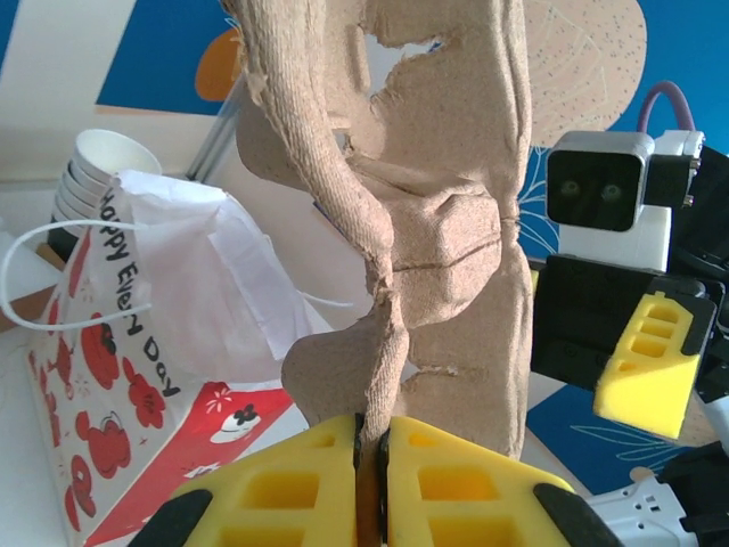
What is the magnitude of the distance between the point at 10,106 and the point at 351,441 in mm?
686

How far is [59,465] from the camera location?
1.328 ft

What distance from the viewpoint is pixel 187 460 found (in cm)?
33.6

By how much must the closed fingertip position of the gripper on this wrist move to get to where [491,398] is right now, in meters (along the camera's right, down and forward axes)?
(0.043, 0.010, 0.066)

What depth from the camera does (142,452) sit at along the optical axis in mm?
315

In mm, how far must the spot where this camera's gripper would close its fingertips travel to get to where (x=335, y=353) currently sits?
22

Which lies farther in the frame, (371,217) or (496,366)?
(496,366)

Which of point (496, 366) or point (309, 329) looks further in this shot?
point (309, 329)

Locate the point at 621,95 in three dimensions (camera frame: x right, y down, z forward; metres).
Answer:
(0.344, -0.238, 0.595)

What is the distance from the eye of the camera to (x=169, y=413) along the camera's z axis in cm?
29.0

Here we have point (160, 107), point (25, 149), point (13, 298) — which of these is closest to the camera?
point (13, 298)

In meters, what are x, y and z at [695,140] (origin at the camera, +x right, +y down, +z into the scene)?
(0.146, -0.058, 0.196)

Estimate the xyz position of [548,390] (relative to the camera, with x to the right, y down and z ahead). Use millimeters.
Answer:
(312, 200, 758)

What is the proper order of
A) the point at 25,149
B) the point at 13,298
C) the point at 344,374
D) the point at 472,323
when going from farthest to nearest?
the point at 25,149
the point at 13,298
the point at 472,323
the point at 344,374

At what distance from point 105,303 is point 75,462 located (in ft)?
0.513

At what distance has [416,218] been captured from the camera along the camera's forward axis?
92 millimetres

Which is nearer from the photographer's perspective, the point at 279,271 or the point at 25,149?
the point at 279,271

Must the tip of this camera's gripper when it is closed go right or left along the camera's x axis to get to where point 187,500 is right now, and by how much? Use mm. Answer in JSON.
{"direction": "left", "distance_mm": 26}

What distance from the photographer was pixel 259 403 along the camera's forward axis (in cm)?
34.0

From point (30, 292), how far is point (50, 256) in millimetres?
61

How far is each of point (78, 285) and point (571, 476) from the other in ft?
2.588

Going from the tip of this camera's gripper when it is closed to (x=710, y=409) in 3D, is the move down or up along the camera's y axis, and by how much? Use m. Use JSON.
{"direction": "down", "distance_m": 0.066}

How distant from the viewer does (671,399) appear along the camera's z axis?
159 mm

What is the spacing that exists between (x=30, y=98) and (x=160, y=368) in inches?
19.31

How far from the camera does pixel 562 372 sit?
238 mm

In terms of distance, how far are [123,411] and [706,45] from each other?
757 mm

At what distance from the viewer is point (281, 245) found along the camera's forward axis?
906mm
